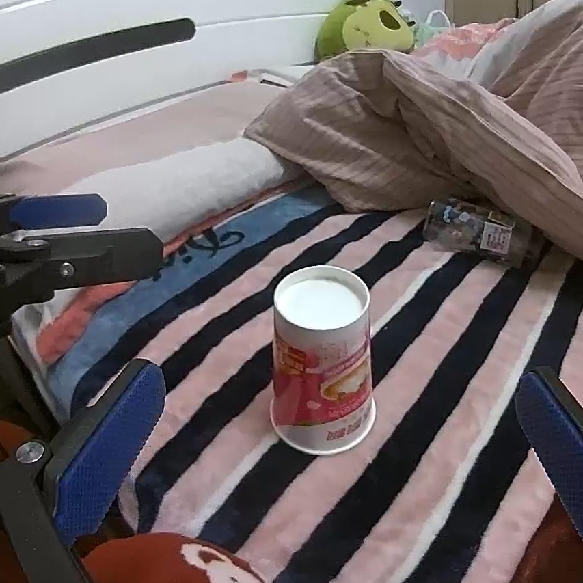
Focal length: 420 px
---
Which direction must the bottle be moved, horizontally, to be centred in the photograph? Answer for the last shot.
Left.
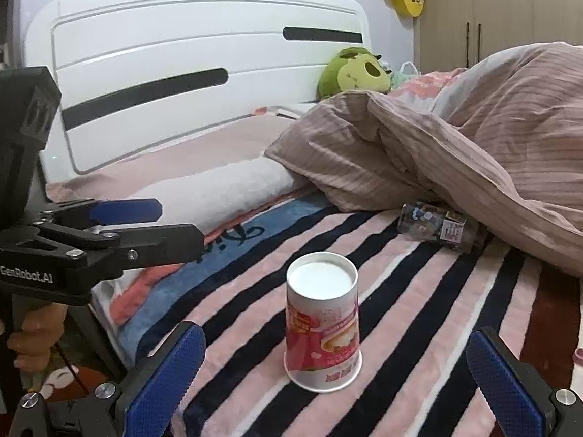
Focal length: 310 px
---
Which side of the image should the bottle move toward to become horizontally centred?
Left.
